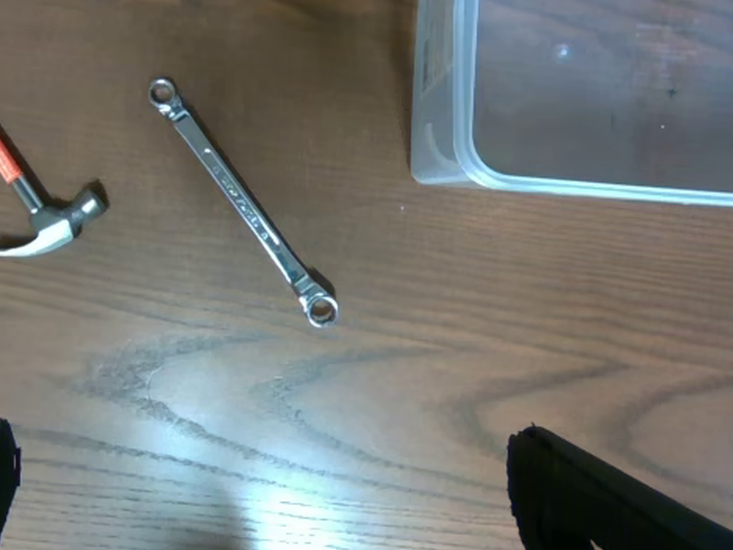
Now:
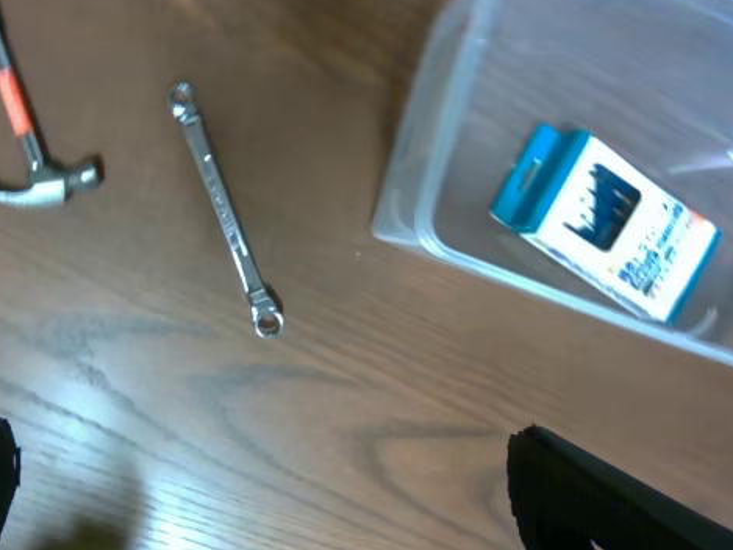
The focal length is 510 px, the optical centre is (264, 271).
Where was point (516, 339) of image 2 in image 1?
[615, 255]
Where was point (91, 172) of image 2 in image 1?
[92, 201]
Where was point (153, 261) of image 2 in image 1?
[183, 275]
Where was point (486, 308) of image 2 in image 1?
[569, 228]
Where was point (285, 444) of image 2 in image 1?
[374, 434]
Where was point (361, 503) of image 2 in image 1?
[477, 479]
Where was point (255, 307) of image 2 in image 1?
[303, 296]
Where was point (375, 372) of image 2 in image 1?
[456, 333]
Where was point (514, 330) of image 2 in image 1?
[610, 245]
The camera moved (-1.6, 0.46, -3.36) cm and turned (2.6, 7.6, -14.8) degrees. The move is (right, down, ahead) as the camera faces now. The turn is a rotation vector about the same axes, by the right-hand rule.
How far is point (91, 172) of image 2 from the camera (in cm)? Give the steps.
Same point in image 1: (92, 201)
Lens distortion: small
With the camera's turn undone = (92, 201) rotated by (-2.6, -7.6, 14.8) degrees = (37, 169)
Parallax in x = 37 - 91 = -54 px
Pixels from centre = 37 - 264 = -227 px
Depth = (focal length * move right - pixels from centre * move ahead) / parallax = (510 * (-1.6) - (-227) * (-3.36)) / (-54) = (-816 - 762.72) / (-54) = -1578.72 / (-54) = 29.2 cm
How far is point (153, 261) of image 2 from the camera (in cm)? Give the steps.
Same point in image 1: (183, 275)
Lens distortion: small
With the camera's turn undone = (183, 275) rotated by (-2.6, -7.6, 14.8) degrees = (111, 268)
Parallax in x = 111 - 153 = -42 px
Pixels from centre = 111 - 264 = -153 px
Depth = (focal length * move right - pixels from centre * move ahead) / parallax = (510 * (-1.6) - (-153) * (-3.36)) / (-42) = (-816 - 514.08) / (-42) = -1330.08 / (-42) = 31.7 cm
